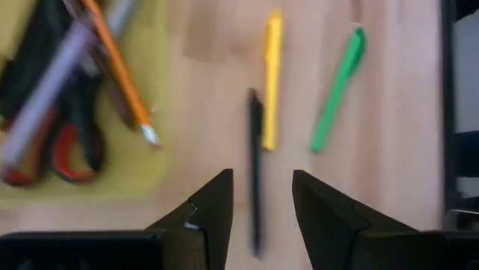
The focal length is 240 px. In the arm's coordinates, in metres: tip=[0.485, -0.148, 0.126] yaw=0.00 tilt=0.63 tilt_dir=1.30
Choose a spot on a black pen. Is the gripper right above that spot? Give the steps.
Black pen: pixel (255, 150)
Spot straight below the gripper: (230, 190)
Gap right in the picture ~ 0.021 m
Gap up in the picture ~ 0.035 m
Picture right, in the arm's axes = (cos(yaw), sin(yaw)) = (cos(0.00), sin(0.00)) = (1.000, 0.000)
Picture up, in the arm's axes = (-sin(yaw), cos(yaw)) = (0.000, 1.000)
Move = gap right * picture right + gap up * picture up = 0.021 * (1.000, 0.000) + 0.035 * (0.000, 1.000) = (0.021, 0.035) m
Goal = tip + move = (0.485, -0.148) + (0.021, 0.035) = (0.506, -0.113) m
Length of the move = sqrt(0.021**2 + 0.035**2) = 0.041 m
Lined up (within 0.02 m)? 0.041 >= 0.02, so no
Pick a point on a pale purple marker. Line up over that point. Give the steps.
Pale purple marker: pixel (45, 97)
Spot straight below the gripper: (230, 190)
Gap right in the picture ~ -0.141 m
Gap up in the picture ~ 0.063 m
Picture right, in the arm's axes = (cos(yaw), sin(yaw)) = (cos(0.00), sin(0.00)) = (1.000, 0.000)
Picture up, in the arm's axes = (-sin(yaw), cos(yaw)) = (0.000, 1.000)
Move = gap right * picture right + gap up * picture up = -0.141 * (1.000, 0.000) + 0.063 * (0.000, 1.000) = (-0.141, 0.063) m
Goal = tip + move = (0.485, -0.148) + (-0.141, 0.063) = (0.344, -0.085) m
Length of the move = sqrt((-0.141)**2 + 0.063**2) = 0.154 m
Lined up already (within 0.02 m)? 0.154 >= 0.02, so no
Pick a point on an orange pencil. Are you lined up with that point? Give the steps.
Orange pencil: pixel (120, 67)
Spot straight below the gripper: (230, 190)
Gap right in the picture ~ -0.095 m
Gap up in the picture ~ 0.096 m
Picture right, in the arm's axes = (cos(yaw), sin(yaw)) = (cos(0.00), sin(0.00)) = (1.000, 0.000)
Picture up, in the arm's axes = (-sin(yaw), cos(yaw)) = (0.000, 1.000)
Move = gap right * picture right + gap up * picture up = -0.095 * (1.000, 0.000) + 0.096 * (0.000, 1.000) = (-0.095, 0.096) m
Goal = tip + move = (0.485, -0.148) + (-0.095, 0.096) = (0.390, -0.052) m
Length of the move = sqrt((-0.095)**2 + 0.096**2) = 0.135 m
Lined up (within 0.02 m)? 0.135 >= 0.02, so no
